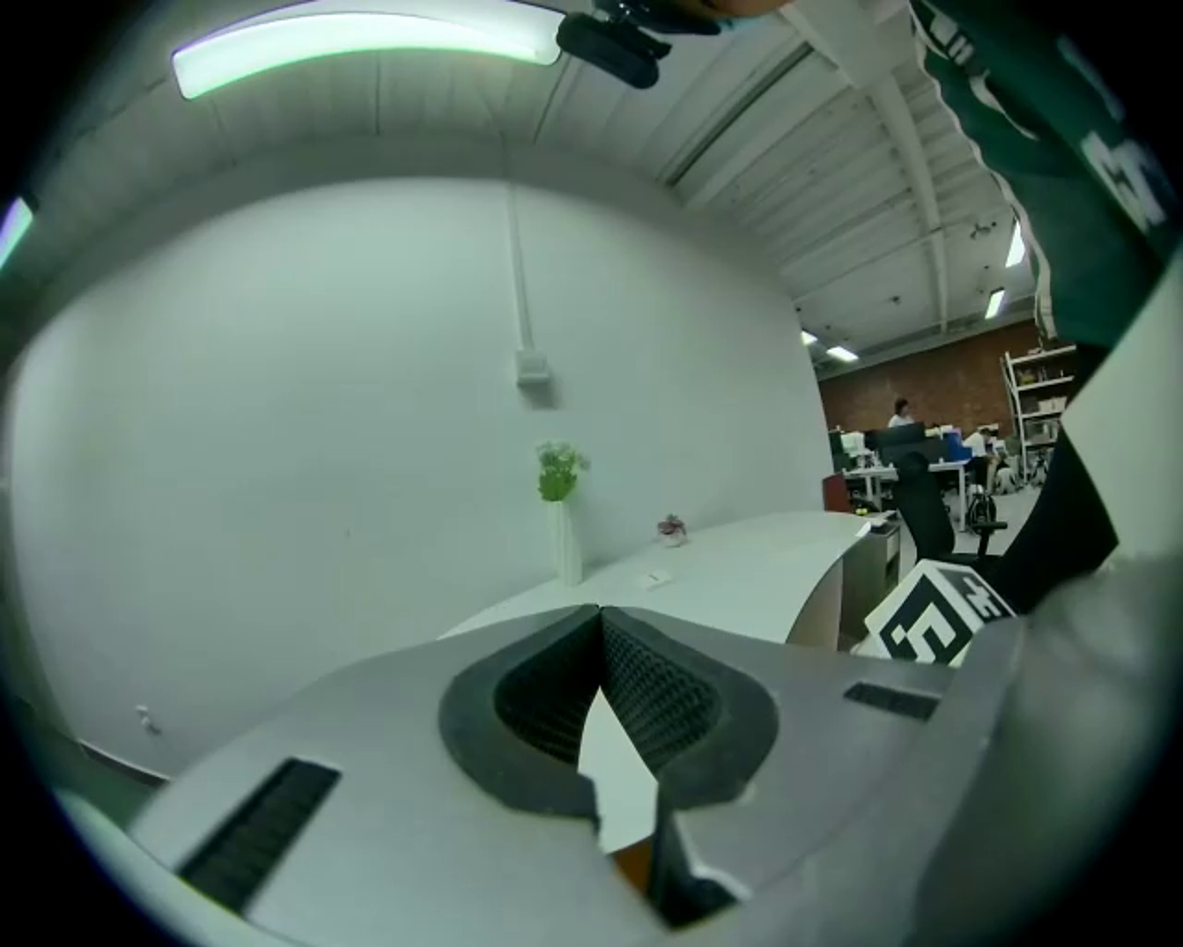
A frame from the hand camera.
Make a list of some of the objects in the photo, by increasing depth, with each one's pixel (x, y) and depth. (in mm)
- white desk: [753, 578]; 499 mm
- green plant: [561, 463]; 626 mm
- white vase: [566, 553]; 640 mm
- small pink potted flower: [671, 531]; 800 mm

